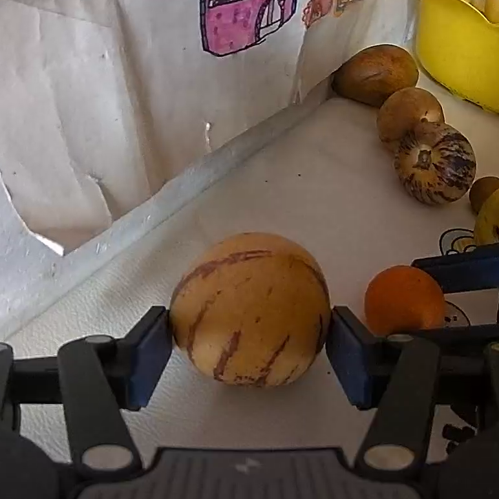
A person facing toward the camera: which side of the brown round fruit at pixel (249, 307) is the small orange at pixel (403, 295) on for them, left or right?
left
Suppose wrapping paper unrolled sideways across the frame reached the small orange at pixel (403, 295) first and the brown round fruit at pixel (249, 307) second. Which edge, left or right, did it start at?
right
